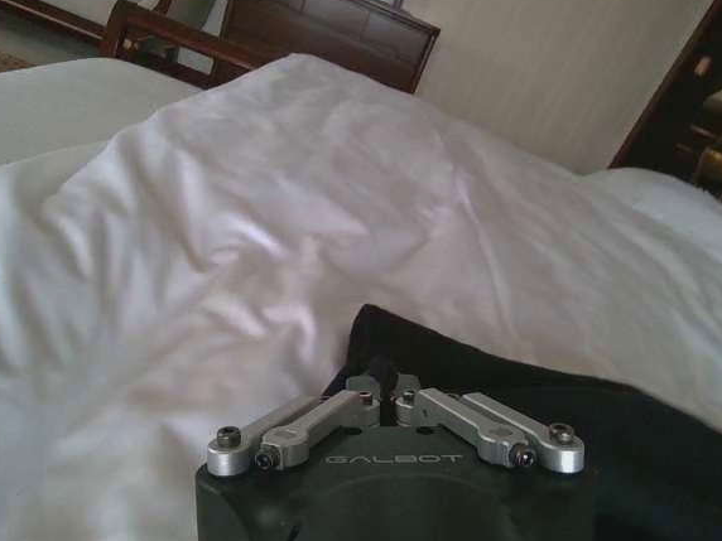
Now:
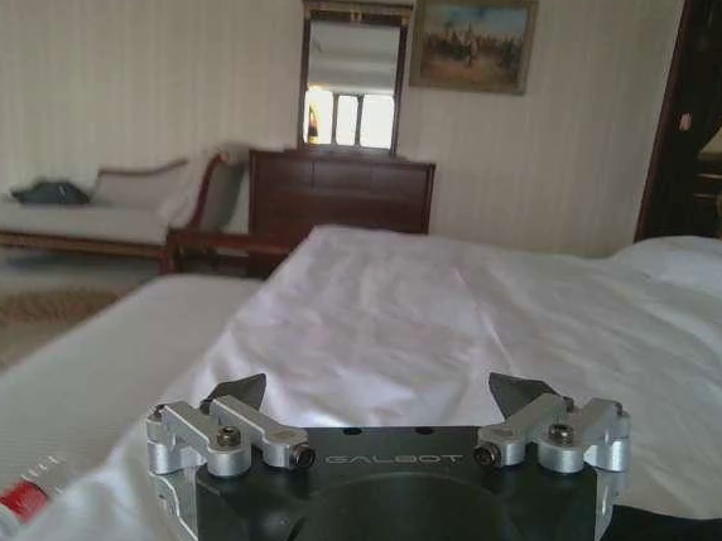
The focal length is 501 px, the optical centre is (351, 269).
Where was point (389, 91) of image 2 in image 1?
out of view
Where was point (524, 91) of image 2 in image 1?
out of view
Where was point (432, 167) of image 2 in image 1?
[435, 31]
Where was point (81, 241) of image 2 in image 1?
out of view
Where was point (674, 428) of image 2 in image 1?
[632, 342]
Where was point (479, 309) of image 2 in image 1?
[454, 174]
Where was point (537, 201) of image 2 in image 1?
[527, 105]
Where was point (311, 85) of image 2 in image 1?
out of view
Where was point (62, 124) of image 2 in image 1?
out of view
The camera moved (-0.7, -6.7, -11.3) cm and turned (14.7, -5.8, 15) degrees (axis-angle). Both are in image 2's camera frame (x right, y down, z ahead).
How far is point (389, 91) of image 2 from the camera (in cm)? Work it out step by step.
Same point in image 1: out of view, so can't triangulate
Depth ≈ 337.9 cm
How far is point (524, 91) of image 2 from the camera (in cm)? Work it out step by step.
Same point in image 1: out of view, so can't triangulate
Depth ≈ 338.8 cm
